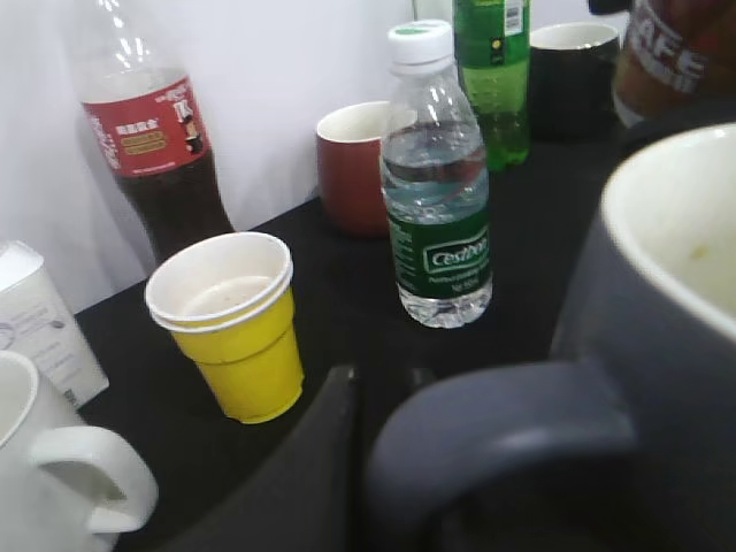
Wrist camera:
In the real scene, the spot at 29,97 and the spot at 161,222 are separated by 11.5 cm, point to point.
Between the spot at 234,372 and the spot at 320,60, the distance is 27.6 cm.
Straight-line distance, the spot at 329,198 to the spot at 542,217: 15.3 cm.
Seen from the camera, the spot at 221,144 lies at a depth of 42.1 cm.
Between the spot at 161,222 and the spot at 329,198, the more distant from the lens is the spot at 329,198.
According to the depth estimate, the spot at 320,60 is 44.6 cm from the camera.
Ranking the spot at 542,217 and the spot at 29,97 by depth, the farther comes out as the spot at 542,217.
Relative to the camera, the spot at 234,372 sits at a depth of 26.8 cm.
